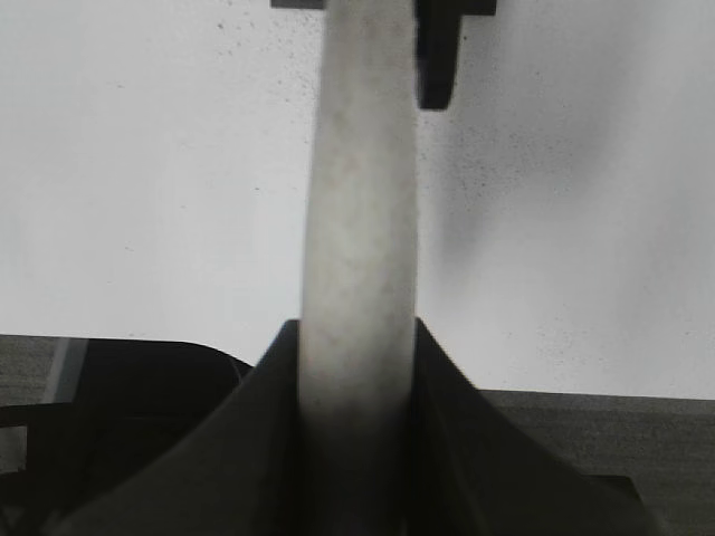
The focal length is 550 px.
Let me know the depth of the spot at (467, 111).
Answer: 218 mm.
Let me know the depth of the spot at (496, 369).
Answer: 293 mm.
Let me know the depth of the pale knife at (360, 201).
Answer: 72 mm.
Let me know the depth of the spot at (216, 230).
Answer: 253 mm.
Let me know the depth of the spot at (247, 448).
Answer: 72 mm.
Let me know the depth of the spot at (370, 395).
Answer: 77 mm.
